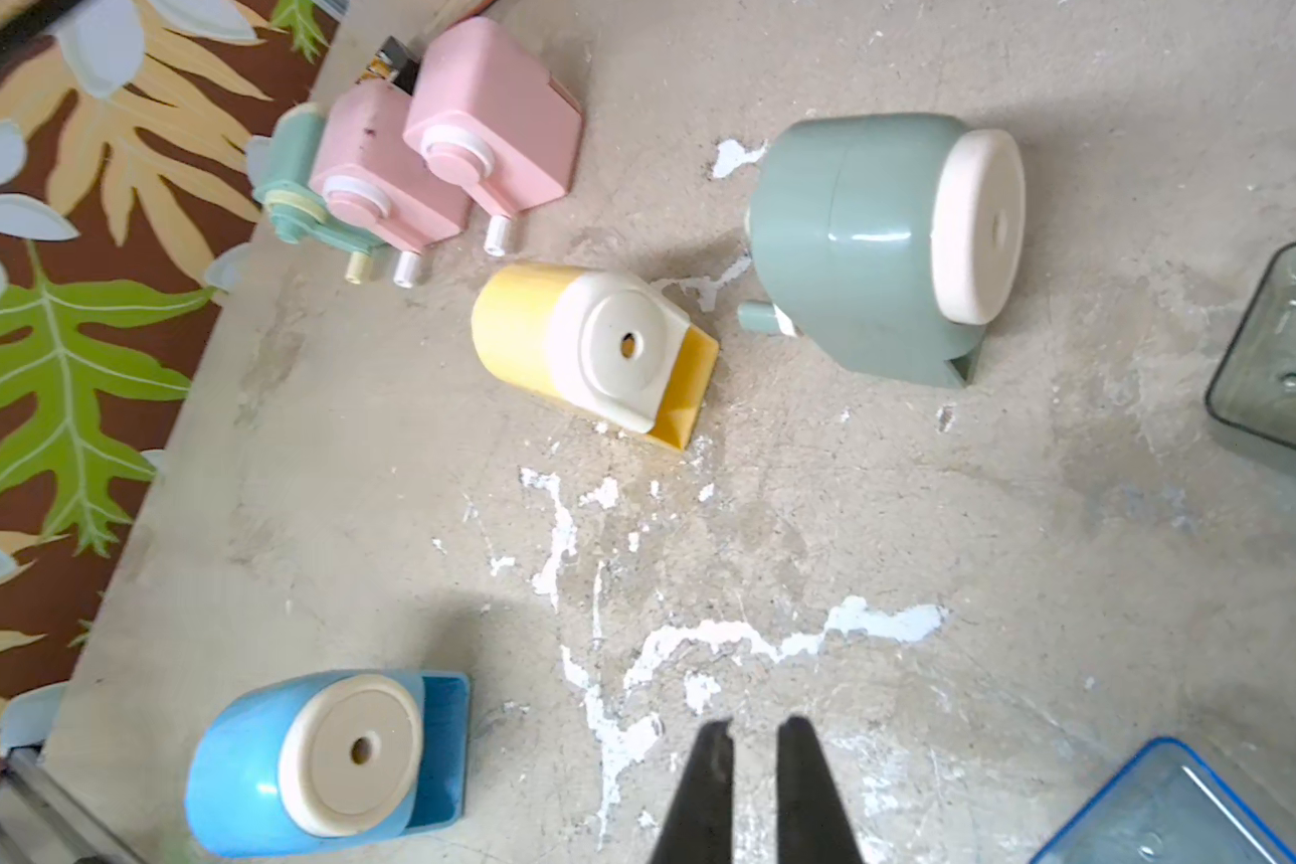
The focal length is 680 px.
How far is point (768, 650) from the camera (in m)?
0.242
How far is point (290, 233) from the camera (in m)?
0.449
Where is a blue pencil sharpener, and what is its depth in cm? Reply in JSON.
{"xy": [325, 764], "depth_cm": 23.3}
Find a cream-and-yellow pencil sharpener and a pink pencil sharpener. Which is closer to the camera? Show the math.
Cream-and-yellow pencil sharpener: at (573, 333), depth ~ 22.3 cm
Pink pencil sharpener: at (493, 132), depth ~ 35.0 cm
Comparison: 22.3 < 35.0
Closer: cream-and-yellow pencil sharpener
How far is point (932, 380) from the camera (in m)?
0.233
